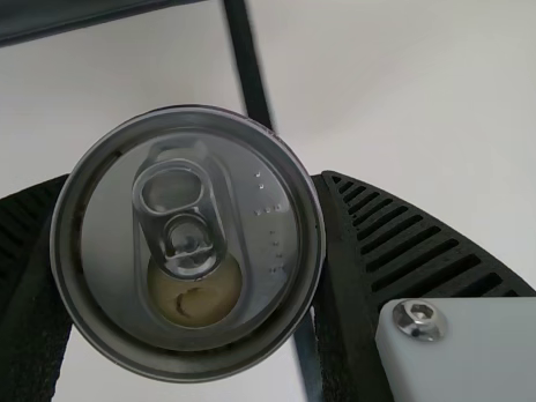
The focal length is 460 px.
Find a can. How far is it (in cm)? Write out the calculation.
Pixel: (188, 243)
Endpoints: (187, 106), (187, 381)
Span in the image = 381 - 106 = 275 px
Physical span ≈ 5.3 cm
Depth = focal length · physical span / span in the image = 460 · 5.3 / 275 = 8.9 cm
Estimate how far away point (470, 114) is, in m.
0.314
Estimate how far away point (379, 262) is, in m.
0.085
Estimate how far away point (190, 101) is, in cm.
32.9
